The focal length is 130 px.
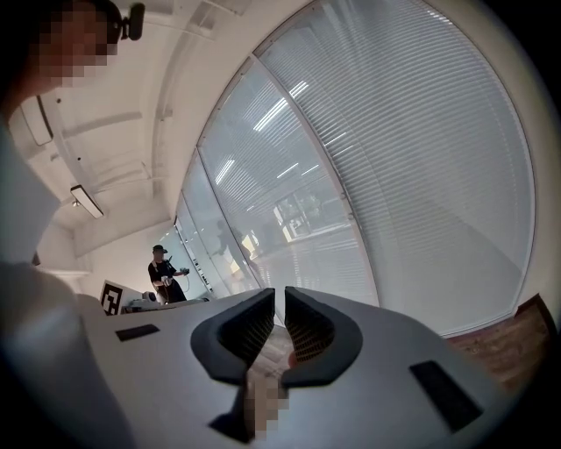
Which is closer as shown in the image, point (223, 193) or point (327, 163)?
point (327, 163)

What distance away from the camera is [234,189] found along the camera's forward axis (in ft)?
3.663

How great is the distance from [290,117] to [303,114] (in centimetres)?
8.4

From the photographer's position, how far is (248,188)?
100.8 cm

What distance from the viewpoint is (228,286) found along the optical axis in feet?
6.792

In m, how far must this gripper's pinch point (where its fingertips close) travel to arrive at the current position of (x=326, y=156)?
0.665

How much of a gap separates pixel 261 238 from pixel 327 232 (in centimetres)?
56.1

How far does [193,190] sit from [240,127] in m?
1.300

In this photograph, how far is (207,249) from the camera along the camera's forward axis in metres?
2.071

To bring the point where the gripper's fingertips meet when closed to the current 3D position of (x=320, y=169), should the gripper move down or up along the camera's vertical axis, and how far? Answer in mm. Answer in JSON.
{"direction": "up", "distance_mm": 336}

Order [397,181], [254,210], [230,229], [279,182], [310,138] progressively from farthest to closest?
[230,229]
[254,210]
[279,182]
[310,138]
[397,181]

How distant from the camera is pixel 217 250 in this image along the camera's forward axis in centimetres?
178.1

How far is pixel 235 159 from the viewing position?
99.1cm

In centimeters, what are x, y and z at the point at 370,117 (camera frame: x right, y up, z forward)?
(41.5, 47.7, 43.1)

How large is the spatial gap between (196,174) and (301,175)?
1450 millimetres

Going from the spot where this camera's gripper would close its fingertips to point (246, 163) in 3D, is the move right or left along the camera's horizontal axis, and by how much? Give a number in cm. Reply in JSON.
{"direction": "left", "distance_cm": 23.1}

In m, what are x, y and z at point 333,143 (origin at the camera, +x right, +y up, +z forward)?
(0.275, 0.399, 0.574)

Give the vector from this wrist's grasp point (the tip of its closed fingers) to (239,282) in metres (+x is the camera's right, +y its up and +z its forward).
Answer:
(-0.527, -0.769, 1.600)

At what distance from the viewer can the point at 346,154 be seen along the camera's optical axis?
0.559 metres

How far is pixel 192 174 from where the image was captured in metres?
1.573

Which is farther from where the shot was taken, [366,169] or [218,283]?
[218,283]

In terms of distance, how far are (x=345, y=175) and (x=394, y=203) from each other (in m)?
0.270

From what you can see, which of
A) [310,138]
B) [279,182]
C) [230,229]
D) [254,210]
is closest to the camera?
[310,138]

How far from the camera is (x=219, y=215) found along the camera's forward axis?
1.416 metres

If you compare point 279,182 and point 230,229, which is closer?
point 279,182

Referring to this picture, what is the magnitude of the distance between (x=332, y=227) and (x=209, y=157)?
52.37 inches

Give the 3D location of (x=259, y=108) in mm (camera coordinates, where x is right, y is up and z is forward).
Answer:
(-128, 766, 713)
